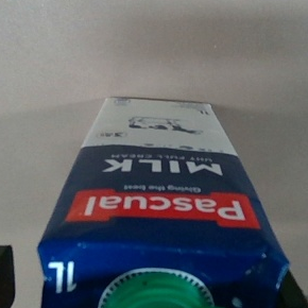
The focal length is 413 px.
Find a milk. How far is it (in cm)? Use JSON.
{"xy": [157, 255], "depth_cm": 11.0}
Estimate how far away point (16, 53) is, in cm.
28.3
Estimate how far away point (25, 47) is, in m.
0.282
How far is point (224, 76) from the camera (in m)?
0.290
